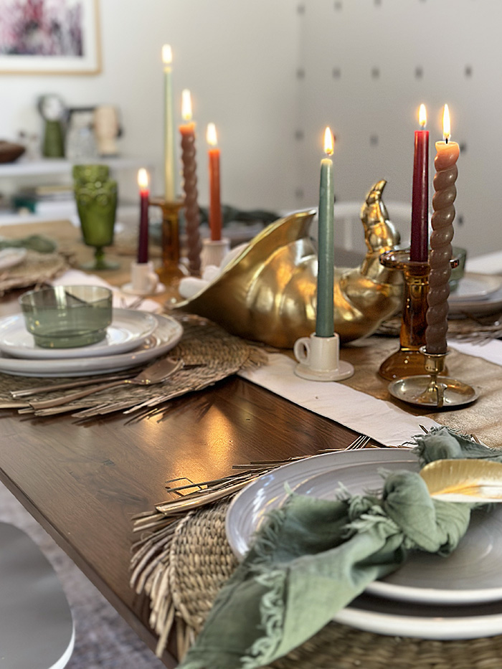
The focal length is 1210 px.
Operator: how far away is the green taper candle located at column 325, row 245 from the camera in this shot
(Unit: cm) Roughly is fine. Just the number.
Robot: 140
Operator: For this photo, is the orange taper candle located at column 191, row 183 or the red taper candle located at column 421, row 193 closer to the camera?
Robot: red taper candle
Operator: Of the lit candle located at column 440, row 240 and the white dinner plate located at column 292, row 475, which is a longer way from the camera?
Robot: lit candle
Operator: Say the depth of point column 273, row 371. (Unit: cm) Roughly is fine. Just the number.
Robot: 147
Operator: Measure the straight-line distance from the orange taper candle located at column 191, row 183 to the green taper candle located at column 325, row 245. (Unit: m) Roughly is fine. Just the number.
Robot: 0.52
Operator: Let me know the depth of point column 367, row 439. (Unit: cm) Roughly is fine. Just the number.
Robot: 125
